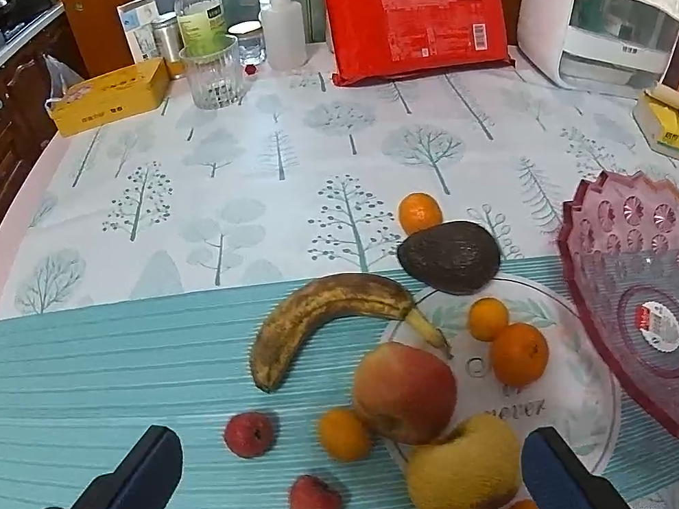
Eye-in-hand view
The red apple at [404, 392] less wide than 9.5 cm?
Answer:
yep
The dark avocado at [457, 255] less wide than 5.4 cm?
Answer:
nope
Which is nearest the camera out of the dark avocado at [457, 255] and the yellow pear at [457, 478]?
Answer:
the yellow pear
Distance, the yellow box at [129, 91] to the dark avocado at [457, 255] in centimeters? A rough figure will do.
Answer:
approximately 52 cm
